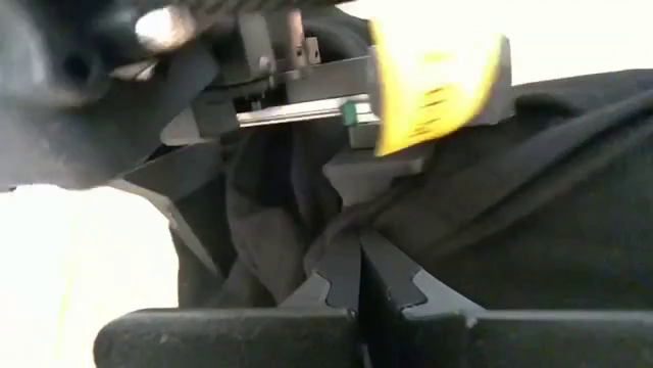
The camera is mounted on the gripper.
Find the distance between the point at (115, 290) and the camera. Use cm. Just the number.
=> 21.6
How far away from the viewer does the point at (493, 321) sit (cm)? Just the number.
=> 3.4
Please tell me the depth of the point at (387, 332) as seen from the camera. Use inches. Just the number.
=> 2.7
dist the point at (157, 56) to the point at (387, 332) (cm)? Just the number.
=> 8.0
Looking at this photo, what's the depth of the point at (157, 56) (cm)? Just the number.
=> 7.6
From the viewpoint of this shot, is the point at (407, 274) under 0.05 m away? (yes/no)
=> No
